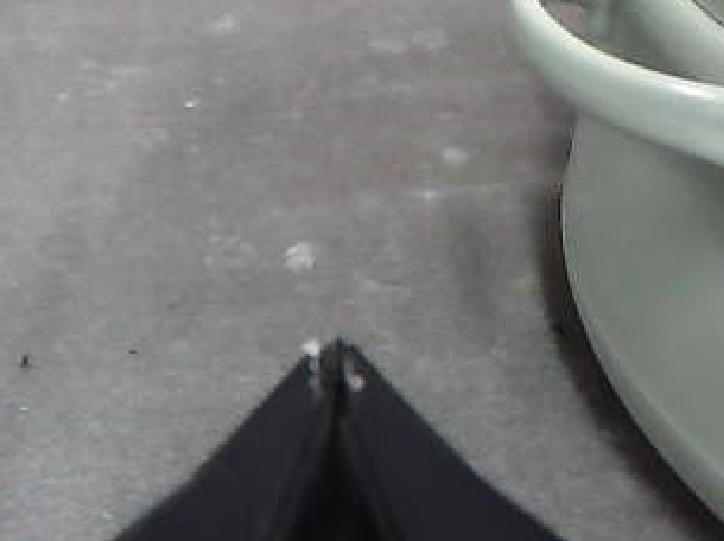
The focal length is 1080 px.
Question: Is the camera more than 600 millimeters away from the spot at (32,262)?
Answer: No.

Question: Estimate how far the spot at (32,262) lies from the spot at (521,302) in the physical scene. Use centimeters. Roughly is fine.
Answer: Around 14 centimeters, point to point.

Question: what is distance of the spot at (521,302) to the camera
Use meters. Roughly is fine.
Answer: Approximately 0.31 meters.

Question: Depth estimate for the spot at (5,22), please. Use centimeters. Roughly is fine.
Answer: Maybe 43 centimeters.

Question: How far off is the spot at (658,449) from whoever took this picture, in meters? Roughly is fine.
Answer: Approximately 0.25 meters.

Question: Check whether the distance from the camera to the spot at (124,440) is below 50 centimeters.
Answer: Yes.

